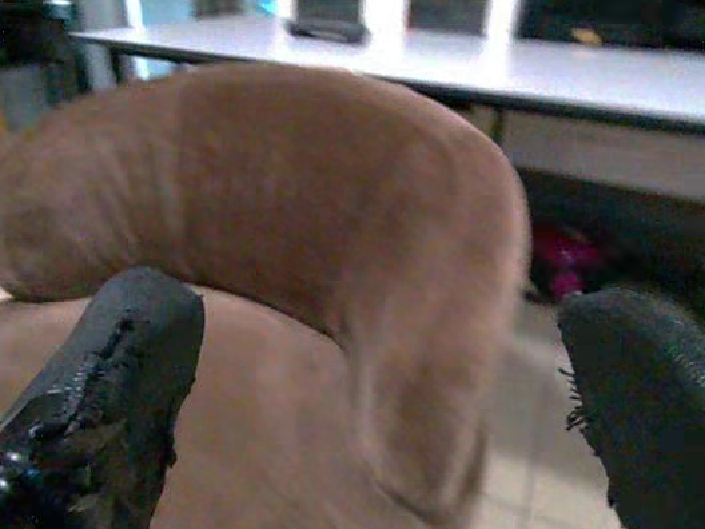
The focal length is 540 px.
Comparing how far point (602, 429) and point (461, 514) are from the camera, the nearer is point (602, 429).
The camera sees point (79, 138) at a depth of 846mm.
Point (224, 120) sits 857mm from the camera.
The estimated distance from point (224, 120) to point (476, 132) is 397mm.
